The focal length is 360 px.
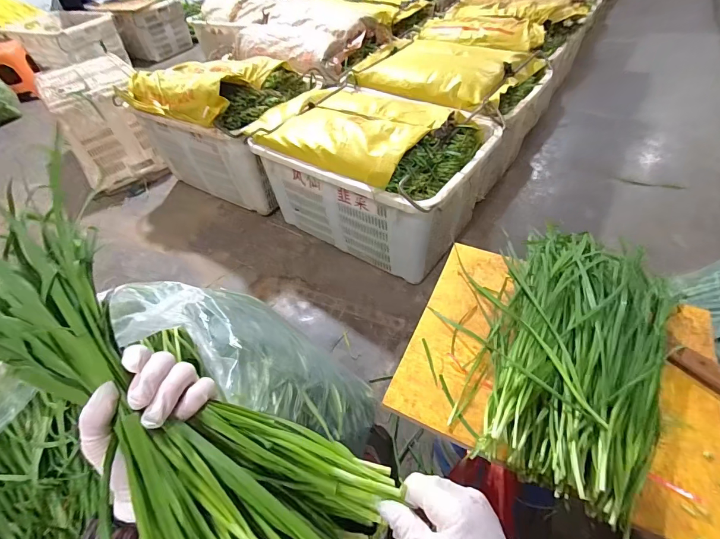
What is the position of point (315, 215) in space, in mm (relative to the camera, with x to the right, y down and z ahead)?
(-150, -182, 1219)

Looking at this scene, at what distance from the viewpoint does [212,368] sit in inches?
20.32

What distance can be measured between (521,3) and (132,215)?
77.26 inches

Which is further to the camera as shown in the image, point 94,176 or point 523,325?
point 94,176

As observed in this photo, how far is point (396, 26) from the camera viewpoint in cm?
174.8

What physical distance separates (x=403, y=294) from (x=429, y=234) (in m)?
0.24

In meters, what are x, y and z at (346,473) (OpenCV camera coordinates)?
(-0.011, 0.161, 0.286)

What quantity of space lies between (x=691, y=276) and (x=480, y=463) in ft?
2.19

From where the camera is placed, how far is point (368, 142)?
3.137 feet

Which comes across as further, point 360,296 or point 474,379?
point 360,296

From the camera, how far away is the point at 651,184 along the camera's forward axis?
1526mm

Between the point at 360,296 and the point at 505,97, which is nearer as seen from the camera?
the point at 360,296

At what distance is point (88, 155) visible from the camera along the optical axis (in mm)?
1687

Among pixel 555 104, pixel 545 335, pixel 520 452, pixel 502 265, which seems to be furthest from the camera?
pixel 555 104

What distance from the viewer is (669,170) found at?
1510 mm

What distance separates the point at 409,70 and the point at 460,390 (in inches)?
45.54

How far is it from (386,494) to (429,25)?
1931 millimetres

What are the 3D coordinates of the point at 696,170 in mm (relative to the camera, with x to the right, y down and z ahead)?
(1475, -436, 1594)

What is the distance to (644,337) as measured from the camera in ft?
1.71

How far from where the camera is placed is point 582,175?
1.57 metres

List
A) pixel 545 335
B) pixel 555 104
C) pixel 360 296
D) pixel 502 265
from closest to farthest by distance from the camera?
pixel 545 335 < pixel 502 265 < pixel 360 296 < pixel 555 104

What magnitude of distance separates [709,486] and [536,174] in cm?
139.5

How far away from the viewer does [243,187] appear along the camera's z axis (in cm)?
137.6
